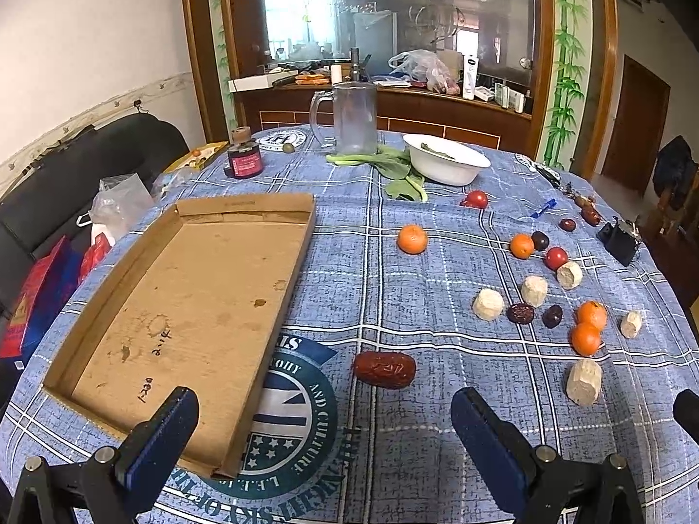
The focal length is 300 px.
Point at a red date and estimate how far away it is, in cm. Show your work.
Location: (385, 369)
Edges: (382, 388), (386, 352)
Size in the image = sqrt((386 - 382)^2 + (388 - 352)^2) = 36 px
Actual size ≈ 2.6 cm
Depth = focal length * actual size / size in the image = 300 * 2.6 / 36 = 21.7 cm
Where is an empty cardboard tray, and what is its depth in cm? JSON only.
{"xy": [191, 304], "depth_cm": 27.4}
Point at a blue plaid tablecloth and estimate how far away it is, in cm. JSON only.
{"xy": [399, 484], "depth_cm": 15.9}
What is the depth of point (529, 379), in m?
0.20
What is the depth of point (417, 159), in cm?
41.7
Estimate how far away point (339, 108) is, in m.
0.44
